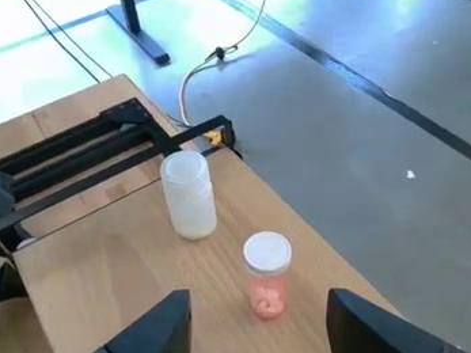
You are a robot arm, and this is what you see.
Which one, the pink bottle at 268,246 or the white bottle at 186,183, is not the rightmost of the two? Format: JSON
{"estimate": "the white bottle"}
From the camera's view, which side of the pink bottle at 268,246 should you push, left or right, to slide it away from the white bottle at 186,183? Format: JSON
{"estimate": "left"}
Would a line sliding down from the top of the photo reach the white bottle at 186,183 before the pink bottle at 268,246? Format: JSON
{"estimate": "yes"}
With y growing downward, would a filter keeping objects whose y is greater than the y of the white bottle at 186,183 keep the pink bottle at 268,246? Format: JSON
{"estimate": "yes"}
